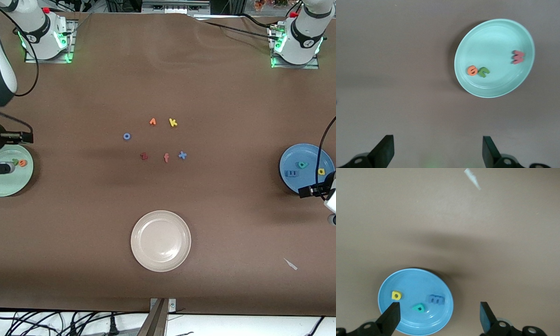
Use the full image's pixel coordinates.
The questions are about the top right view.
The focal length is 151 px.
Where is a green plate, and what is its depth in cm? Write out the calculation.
Location: (495, 41)
Endpoints: (463, 88), (524, 28)
Apparent size = √((524 - 463)² + (88 - 28)²) = 86 px
True size ≈ 19.9 cm
Depth = focal length × true size / apparent size = 151 × 19.9 / 86 = 34.9 cm
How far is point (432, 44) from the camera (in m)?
0.362
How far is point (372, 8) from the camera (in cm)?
31.8
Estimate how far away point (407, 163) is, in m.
0.540
